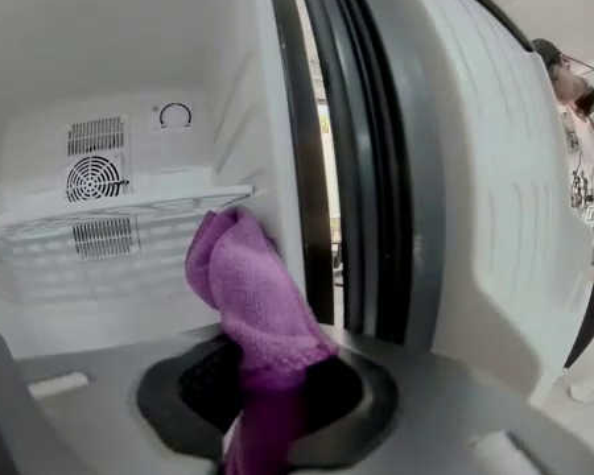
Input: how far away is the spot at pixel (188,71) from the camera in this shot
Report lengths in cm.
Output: 20.2
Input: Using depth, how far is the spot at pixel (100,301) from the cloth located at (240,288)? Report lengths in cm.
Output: 27.3
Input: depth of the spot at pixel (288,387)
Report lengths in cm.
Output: 7.9
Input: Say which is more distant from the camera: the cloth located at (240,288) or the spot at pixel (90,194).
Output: spot at pixel (90,194)
